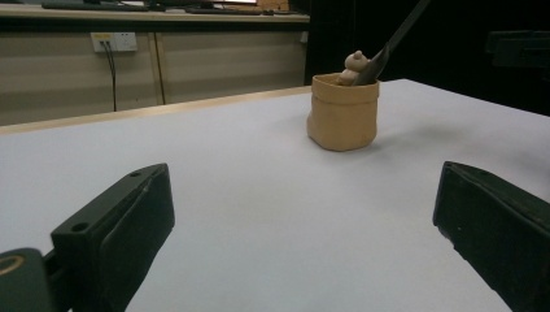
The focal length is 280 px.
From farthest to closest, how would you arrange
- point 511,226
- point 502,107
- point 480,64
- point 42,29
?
1. point 42,29
2. point 480,64
3. point 502,107
4. point 511,226

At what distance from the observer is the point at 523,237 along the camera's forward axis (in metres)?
0.062

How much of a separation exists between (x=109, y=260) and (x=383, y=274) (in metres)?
0.173

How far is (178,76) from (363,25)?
963mm

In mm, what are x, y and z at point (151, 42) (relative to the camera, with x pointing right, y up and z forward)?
(-591, 542, 1328)

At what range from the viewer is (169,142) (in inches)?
13.08

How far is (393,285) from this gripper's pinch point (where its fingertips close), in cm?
11.8

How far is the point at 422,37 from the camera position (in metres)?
1.068

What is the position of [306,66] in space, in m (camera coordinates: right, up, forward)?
(0.170, 0.487, 1.531)

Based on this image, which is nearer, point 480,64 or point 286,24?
point 480,64

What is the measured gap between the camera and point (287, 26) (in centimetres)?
152.8

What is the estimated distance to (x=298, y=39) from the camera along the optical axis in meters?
1.737

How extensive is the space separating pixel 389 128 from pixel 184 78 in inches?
51.87

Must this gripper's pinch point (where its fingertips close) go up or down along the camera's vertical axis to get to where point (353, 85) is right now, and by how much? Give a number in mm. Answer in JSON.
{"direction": "up", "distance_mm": 92}

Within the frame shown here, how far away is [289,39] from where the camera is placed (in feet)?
5.596

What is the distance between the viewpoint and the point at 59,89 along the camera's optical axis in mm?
1206

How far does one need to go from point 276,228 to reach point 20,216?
19.7cm

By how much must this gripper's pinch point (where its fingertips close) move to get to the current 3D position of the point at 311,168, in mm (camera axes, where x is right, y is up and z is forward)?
(29, -5, 184)

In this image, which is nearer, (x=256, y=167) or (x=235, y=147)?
(x=256, y=167)

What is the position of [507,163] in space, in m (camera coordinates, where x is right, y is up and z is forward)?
(0.275, -0.008, 0.330)

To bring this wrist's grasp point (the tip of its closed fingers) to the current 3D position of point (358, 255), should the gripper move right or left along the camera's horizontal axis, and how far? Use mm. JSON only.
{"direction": "right", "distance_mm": 49}

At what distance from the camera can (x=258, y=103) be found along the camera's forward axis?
467mm

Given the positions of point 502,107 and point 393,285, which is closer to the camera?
point 393,285

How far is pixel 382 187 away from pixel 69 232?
10.28 inches

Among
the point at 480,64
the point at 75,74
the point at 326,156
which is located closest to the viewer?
the point at 326,156

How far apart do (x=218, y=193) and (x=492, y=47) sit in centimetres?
30.9

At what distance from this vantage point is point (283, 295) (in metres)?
0.168
